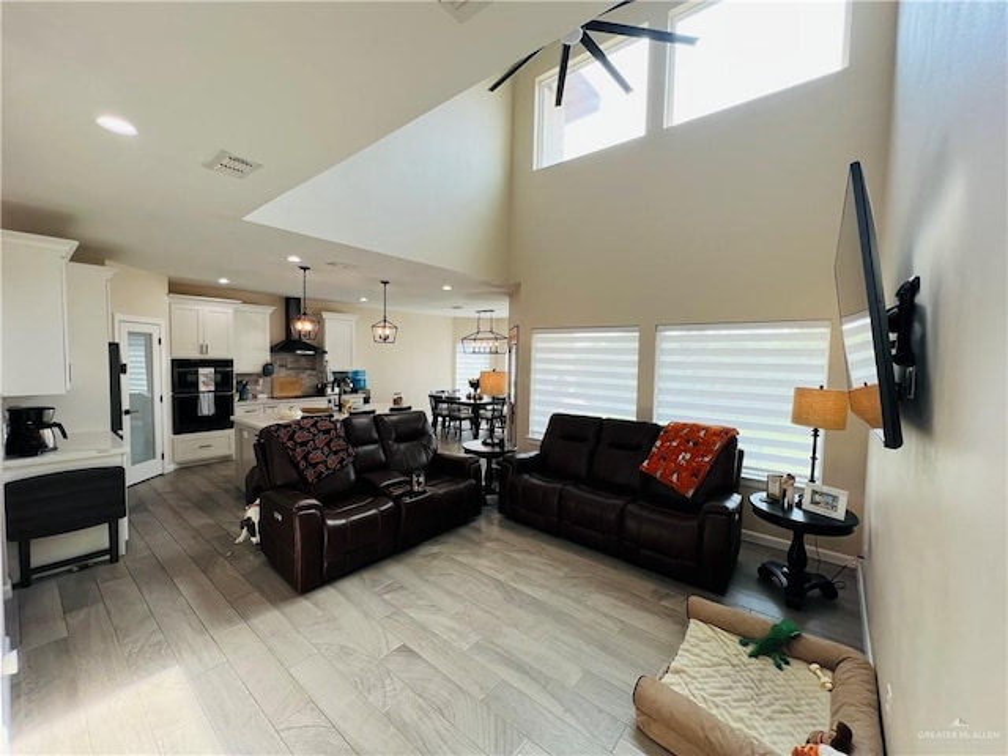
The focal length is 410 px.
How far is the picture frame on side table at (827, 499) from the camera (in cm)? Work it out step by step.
Endpoints: (802, 495), (847, 506)
Actual size ≈ 31.6 cm
Size in the image = √((847 − 802)² + (506 − 495)²) = 46 px
Distance = focal length × actual size / size in the image = 410 × 31.6 / 46 = 281.7 cm
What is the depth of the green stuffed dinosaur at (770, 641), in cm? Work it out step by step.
Endpoints: (738, 640), (789, 661)
Actual size ≈ 28.7 cm
Size in the image = √((789 − 738)² + (661 − 640)²) = 55 px
Distance = focal length × actual size / size in the image = 410 × 28.7 / 55 = 213.9 cm
